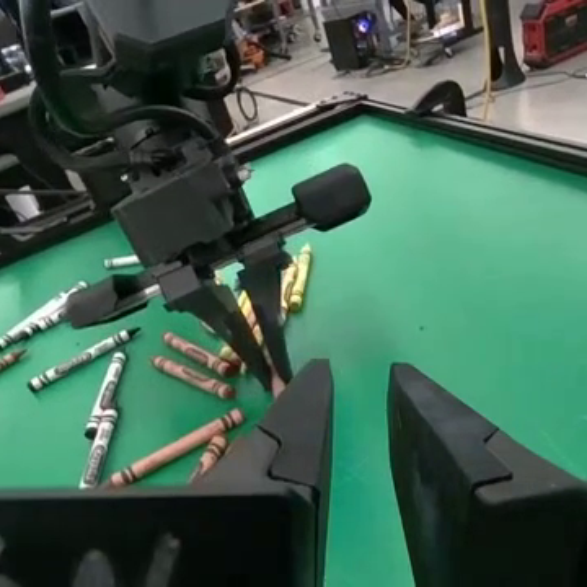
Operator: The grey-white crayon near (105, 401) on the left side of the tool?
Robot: Yes
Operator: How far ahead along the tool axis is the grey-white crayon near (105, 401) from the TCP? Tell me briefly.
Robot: The grey-white crayon near (105, 401) is 21.8 cm ahead.
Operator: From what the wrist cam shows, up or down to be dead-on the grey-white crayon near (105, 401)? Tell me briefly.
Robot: Needs to go down.
